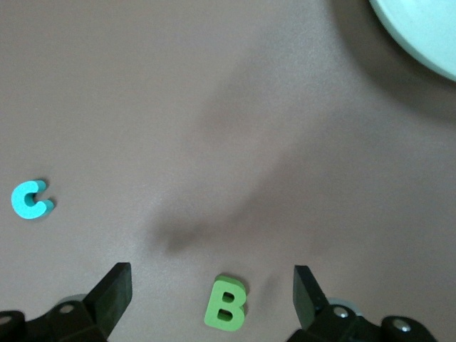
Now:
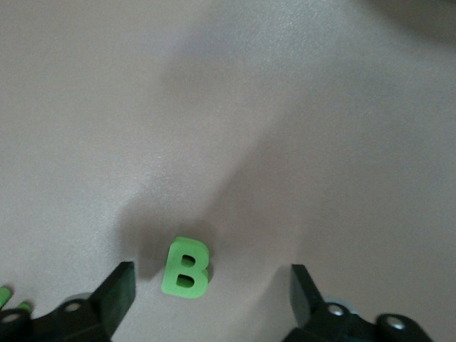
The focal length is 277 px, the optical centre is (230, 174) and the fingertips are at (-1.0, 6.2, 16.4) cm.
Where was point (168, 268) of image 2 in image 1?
[211, 303]
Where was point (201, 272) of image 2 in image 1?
[239, 308]
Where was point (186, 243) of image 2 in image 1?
[227, 282]
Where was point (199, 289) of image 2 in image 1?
[236, 323]
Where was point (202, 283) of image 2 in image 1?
[239, 317]
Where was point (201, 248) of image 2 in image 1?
[240, 287]
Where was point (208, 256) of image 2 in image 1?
[245, 294]
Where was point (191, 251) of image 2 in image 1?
[231, 289]
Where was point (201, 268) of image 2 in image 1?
[239, 304]
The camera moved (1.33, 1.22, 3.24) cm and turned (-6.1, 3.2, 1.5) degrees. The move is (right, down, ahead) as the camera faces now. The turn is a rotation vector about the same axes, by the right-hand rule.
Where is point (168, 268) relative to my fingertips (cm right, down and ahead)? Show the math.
In image 1: (211, 303)
Lens distortion: small
Without the rotation = (211, 303) rotated by (6.1, -3.2, -1.5) degrees = (199, 270)
Shift in x = 199 - 168 = 31 px
Pixels from centre = 199 - 230 = -31 px
Depth = (focal length * move right - pixels from centre * move ahead) / shift = (277 * 1.33 - (-31) * 3.24) / 31 = (368.41 - (-100.44)) / 31 = 468.85 / 31 = 15.1 cm
Right of the camera = (x - centre x) * depth / focal length = (168 - 230) * 15.1 / 277 = -3.4 cm
Down from the camera = (y - centre y) * depth / focal length = (268 - 174) * 15.1 / 277 = 5.1 cm
Offset = (right, down, depth) - fingertips = (-3.4, 5.1, 15.1) - (-1.0, 6.2, 16.4) = (-2.4, -1.1, -1.3) cm
If I closed now, would that point be between the fingertips? maybe
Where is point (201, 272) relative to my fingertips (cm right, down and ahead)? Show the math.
In image 1: (239, 308)
Lens distortion: small
Without the rotation = (239, 308) rotated by (6.1, -3.2, -1.5) degrees = (226, 273)
Shift in x = 226 - 201 = 25 px
Pixels from centre = 226 - 230 = -4 px
Depth = (focal length * move right - pixels from centre * move ahead) / shift = (277 * 1.33 - (-4) * 3.24) / 25 = (368.41 - (-12.96)) / 25 = 381.37 / 25 = 15.3 cm
Right of the camera = (x - centre x) * depth / focal length = (201 - 230) * 15.3 / 277 = -1.6 cm
Down from the camera = (y - centre y) * depth / focal length = (272 - 174) * 15.3 / 277 = 5.4 cm
Offset = (right, down, depth) - fingertips = (-1.6, 5.4, 15.3) - (-1.0, 6.2, 16.4) = (-0.6, -0.8, -1.1) cm
If I closed now, would that point be between the fingertips? yes
